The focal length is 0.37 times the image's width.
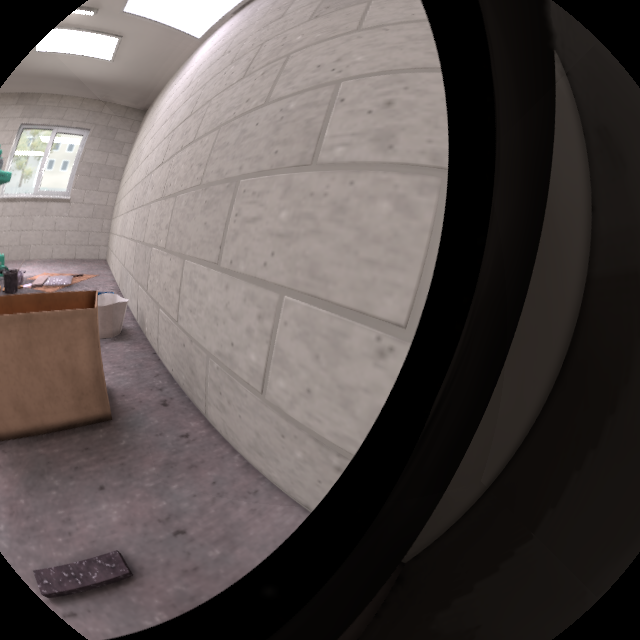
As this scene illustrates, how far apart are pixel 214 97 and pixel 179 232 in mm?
610

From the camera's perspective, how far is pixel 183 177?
2.221 ft

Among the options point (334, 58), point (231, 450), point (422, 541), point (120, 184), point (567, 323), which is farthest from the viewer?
point (120, 184)

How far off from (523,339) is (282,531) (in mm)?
540

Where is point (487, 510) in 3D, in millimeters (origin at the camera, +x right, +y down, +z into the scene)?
(217, 247, 182)

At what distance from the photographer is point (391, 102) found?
258mm

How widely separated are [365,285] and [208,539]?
21.39 inches

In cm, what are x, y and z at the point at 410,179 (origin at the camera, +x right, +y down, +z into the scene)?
(12.2, -19.0, 26.7)

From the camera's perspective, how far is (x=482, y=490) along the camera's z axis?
22.9 cm

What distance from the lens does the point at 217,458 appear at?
0.499m

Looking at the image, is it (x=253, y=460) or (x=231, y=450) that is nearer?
(x=253, y=460)

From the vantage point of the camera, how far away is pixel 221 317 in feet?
1.720

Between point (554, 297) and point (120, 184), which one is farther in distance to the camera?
point (120, 184)

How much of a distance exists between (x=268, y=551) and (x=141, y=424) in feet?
1.563

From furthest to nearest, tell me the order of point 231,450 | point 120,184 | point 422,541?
point 120,184
point 231,450
point 422,541

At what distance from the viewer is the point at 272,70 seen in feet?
1.329

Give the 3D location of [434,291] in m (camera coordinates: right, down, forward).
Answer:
(0.011, -0.003, 0.021)

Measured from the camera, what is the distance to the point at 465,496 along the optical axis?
0.243m

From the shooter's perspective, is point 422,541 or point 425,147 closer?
point 425,147

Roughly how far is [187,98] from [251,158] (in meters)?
1.169

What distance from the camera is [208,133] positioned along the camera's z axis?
58.5 cm

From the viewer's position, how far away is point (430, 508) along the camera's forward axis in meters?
0.013

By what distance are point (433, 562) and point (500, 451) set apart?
211mm
